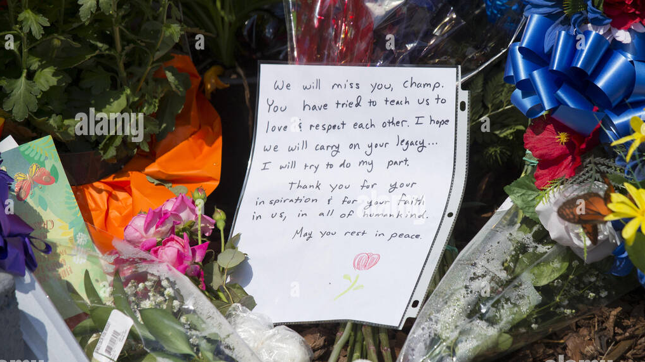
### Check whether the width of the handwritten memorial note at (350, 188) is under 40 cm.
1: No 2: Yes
2

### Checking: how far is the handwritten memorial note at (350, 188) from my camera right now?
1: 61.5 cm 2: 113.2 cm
2

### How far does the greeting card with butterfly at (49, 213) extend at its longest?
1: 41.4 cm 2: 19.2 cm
2

